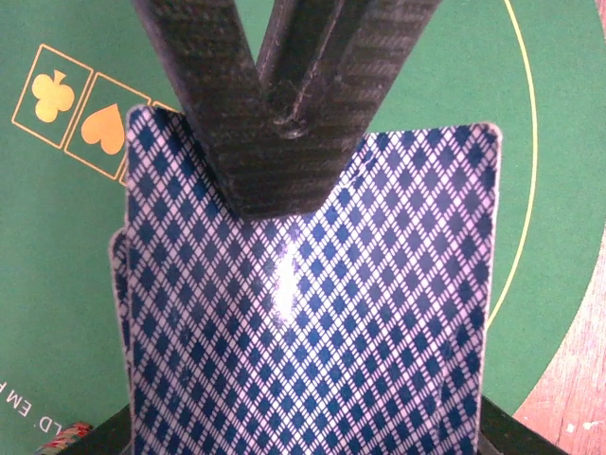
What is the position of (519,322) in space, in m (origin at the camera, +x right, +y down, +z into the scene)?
(0.111, 0.048, 0.192)

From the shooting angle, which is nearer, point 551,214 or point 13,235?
point 551,214

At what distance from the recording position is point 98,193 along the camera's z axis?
0.234 m

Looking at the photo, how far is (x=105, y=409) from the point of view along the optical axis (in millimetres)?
238

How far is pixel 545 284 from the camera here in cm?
19.0

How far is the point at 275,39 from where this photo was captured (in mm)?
68

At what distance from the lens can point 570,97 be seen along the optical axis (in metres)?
0.185

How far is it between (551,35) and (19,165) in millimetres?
326

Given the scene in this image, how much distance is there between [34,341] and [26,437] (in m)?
0.066

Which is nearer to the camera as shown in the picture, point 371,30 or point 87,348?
point 371,30

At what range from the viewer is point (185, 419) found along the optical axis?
56 mm

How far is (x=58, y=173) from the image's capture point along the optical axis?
239mm

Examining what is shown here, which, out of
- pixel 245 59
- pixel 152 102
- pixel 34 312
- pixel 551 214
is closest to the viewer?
pixel 245 59

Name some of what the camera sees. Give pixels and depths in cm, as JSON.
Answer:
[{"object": "top card", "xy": [311, 313], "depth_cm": 5.8}]

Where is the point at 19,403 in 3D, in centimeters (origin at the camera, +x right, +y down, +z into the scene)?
(-19.6, 11.7, 25.0)

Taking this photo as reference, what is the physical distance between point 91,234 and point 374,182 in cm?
23.1

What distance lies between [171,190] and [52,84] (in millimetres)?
249

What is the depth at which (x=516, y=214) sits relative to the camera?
191mm
